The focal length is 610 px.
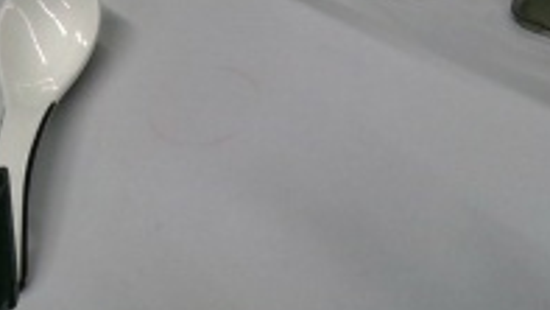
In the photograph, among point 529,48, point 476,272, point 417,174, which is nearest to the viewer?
point 476,272

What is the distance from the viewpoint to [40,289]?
16.7 cm

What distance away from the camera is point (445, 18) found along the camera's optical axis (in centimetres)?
22.5

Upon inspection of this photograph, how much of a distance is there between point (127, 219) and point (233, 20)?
0.099 meters

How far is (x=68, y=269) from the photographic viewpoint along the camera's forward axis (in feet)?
0.558

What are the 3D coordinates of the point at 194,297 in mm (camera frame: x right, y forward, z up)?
(-22, 160, -37)

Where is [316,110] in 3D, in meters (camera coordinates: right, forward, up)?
(0.013, 0.201, 0.015)

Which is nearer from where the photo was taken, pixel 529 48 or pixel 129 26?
pixel 529 48

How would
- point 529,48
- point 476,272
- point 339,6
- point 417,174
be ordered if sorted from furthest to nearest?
1. point 339,6
2. point 529,48
3. point 417,174
4. point 476,272

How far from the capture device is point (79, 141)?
0.204 meters

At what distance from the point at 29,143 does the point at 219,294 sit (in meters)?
0.081

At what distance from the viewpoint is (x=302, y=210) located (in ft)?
0.572

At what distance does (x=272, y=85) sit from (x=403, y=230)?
0.239 ft

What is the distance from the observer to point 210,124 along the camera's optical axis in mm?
202

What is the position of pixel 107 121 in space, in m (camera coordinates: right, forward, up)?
(-0.059, 0.209, 0.012)

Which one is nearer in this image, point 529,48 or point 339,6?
point 529,48

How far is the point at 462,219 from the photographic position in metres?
0.166

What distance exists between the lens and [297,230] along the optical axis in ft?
0.558

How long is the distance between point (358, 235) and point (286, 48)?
0.086 meters

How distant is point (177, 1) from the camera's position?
0.254 meters

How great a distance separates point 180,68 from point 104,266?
0.085 m

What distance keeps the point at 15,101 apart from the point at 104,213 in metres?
0.063

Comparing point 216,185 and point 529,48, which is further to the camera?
point 529,48
